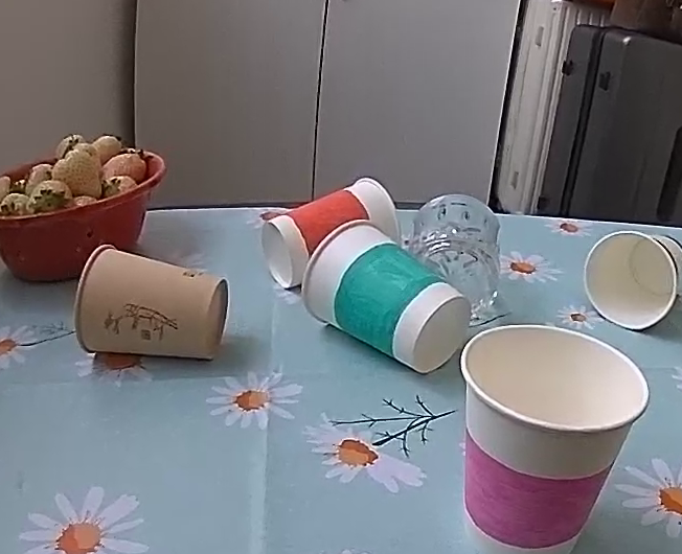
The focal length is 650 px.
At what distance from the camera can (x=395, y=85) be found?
1.69 metres

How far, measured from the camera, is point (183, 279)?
0.39 m

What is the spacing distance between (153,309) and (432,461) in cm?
19.0

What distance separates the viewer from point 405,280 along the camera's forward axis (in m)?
0.39

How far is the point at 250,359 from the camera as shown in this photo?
16.24 inches

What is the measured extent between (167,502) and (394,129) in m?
1.55

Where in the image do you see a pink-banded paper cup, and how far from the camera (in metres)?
[552,443], 0.213 metres

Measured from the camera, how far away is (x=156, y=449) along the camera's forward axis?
1.090 feet

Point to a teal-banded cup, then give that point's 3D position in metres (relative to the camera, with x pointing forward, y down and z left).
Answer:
(385, 297), at (0.385, 0.012, -0.026)

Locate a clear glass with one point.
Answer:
(460, 250)

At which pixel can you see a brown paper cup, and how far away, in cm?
(152, 318), 38.4 cm

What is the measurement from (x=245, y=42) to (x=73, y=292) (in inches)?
50.45

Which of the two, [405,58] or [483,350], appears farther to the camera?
[405,58]

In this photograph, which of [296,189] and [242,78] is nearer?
[242,78]

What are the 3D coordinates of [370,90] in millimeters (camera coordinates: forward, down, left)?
(1692, -501, -60)

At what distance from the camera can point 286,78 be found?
5.476 feet

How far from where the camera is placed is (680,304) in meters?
0.50

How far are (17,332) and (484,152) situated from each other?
4.994ft

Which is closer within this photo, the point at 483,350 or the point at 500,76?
the point at 483,350

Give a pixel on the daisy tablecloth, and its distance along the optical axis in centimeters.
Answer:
(249, 490), 30.5 centimeters

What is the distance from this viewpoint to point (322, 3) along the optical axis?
5.204ft

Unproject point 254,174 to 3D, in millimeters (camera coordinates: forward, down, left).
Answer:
(1777, -287, 245)

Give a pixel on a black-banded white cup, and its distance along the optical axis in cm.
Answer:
[638, 278], 45.3 cm
